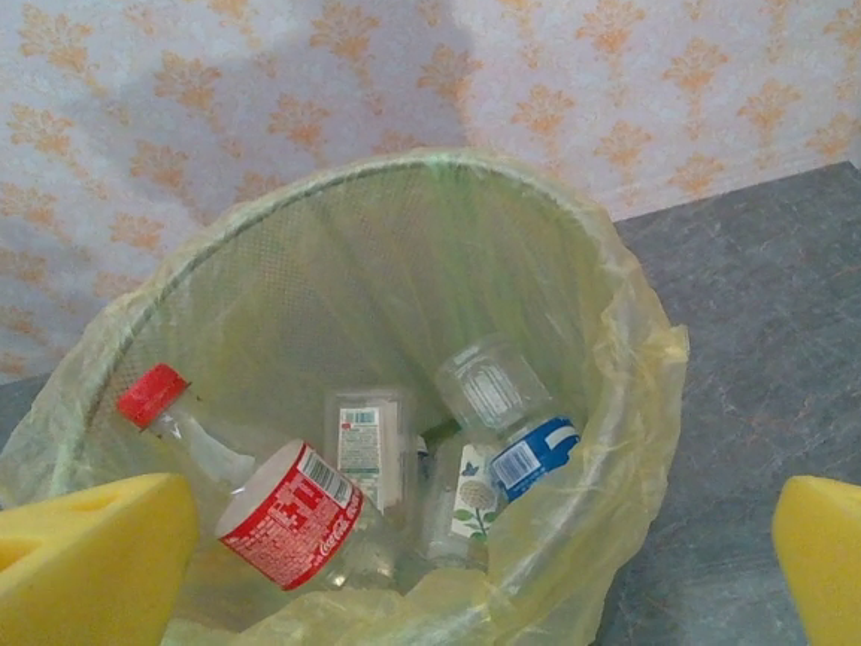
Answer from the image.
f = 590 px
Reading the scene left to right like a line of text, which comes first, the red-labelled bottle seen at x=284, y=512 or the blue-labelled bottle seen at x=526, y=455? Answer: the red-labelled bottle
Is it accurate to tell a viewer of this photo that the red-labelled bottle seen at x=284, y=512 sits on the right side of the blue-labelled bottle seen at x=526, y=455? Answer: no
